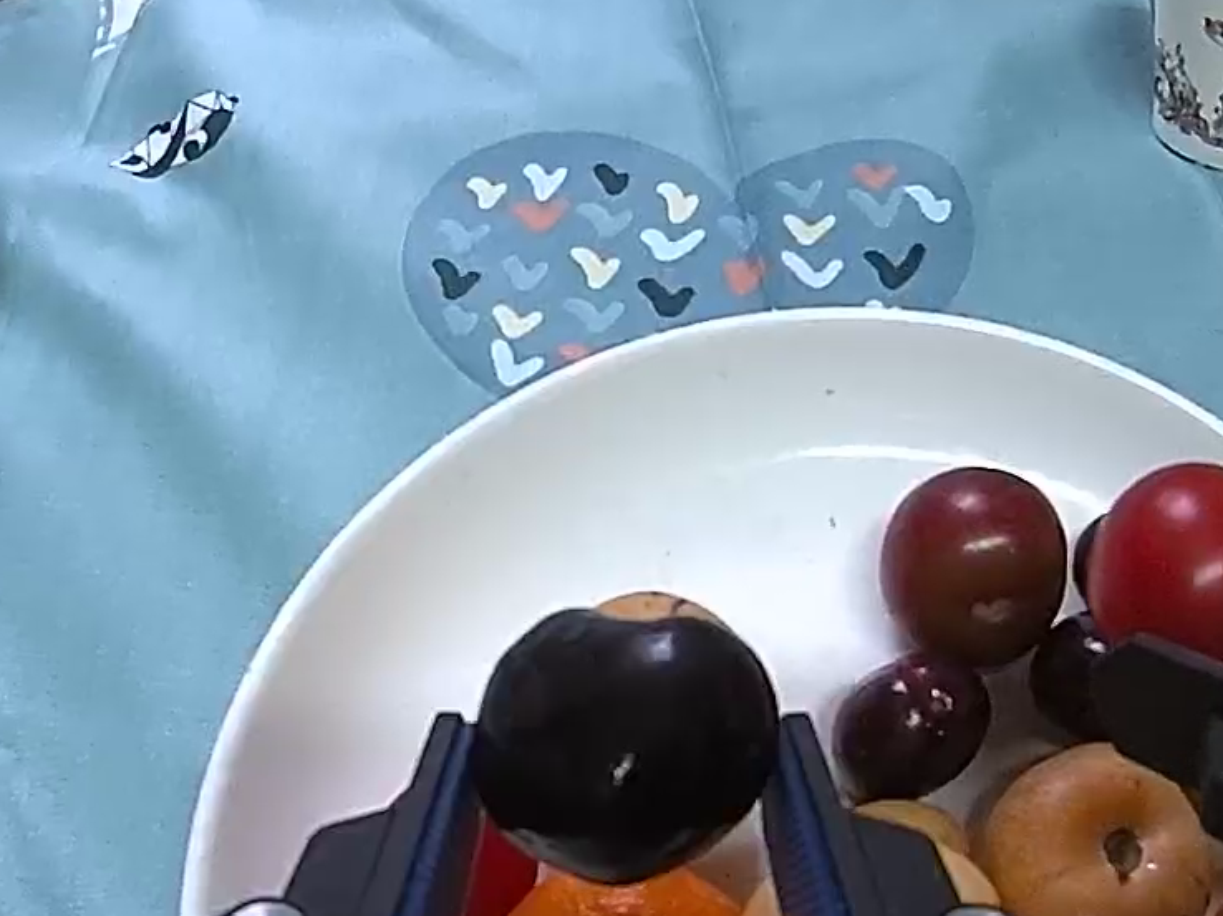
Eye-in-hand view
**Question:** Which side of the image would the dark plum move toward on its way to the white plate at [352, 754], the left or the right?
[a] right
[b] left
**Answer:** b

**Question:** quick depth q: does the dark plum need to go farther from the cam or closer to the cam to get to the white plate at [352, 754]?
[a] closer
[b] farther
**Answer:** b

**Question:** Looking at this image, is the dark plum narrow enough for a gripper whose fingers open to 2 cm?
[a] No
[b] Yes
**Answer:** a

